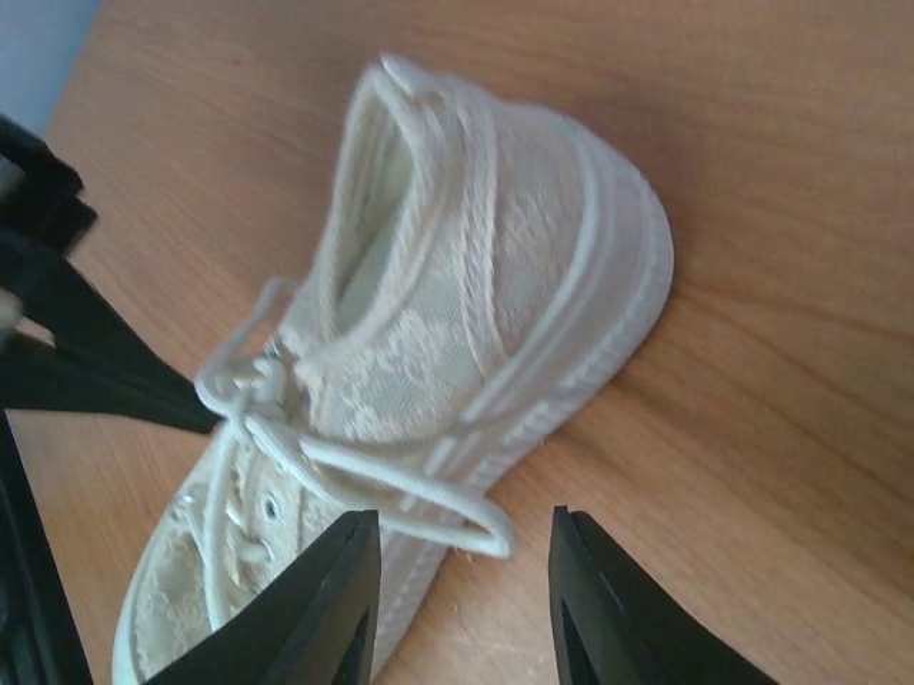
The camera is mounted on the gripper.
<question>If the goal is to get the sole @ column 604, row 310 farther from the photo's vertical midline, should I tap its left or right side?
(A) right
(B) left</question>
<answer>B</answer>
<question>Suppose a sheet of paper hides the photo's left half. Would most of the sole @ column 604, row 310 be hidden?
(A) no
(B) yes</question>
<answer>A</answer>
